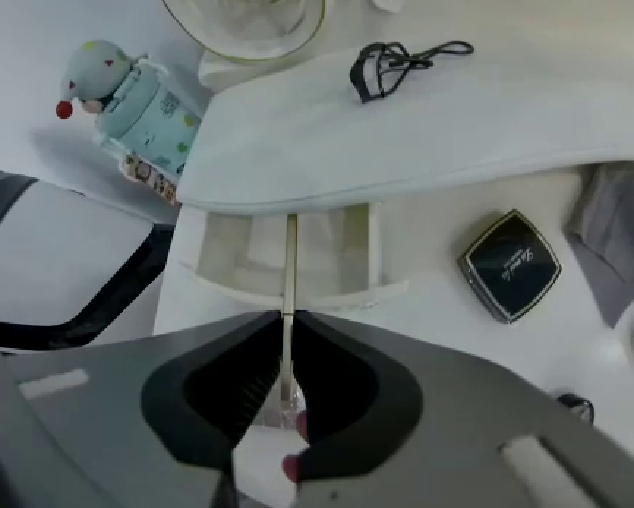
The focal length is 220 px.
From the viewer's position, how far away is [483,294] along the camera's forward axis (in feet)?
0.500

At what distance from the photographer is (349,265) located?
0.197 metres

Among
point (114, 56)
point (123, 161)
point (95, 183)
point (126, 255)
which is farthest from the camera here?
point (95, 183)

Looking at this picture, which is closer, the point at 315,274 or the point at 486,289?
the point at 486,289

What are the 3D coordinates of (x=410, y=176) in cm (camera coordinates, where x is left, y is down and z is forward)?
(-5.0, -3.9, 10.8)

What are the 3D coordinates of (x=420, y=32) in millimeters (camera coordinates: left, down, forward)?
(-86, -160, 110)

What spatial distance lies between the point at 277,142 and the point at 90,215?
45.3 cm

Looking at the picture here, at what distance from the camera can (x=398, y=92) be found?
11.6 centimetres

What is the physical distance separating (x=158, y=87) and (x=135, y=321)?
0.424 meters

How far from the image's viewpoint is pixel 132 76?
0.361 feet

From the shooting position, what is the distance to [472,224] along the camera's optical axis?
17.4 cm

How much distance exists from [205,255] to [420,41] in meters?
0.246

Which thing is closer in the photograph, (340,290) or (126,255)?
(340,290)

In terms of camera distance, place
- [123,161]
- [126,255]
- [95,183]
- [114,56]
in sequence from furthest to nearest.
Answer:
[95,183], [126,255], [123,161], [114,56]

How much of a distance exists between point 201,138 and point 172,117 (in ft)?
0.127

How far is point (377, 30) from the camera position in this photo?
11.4 cm

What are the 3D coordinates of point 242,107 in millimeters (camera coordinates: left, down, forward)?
(66, -130, 163)

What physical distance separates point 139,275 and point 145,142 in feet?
1.112

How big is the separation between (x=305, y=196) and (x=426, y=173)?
0.068m

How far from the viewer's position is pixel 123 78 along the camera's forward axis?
0.342ft

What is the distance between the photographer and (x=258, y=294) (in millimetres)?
141

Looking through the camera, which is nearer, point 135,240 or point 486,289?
point 486,289

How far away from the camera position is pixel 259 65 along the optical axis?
14.7cm
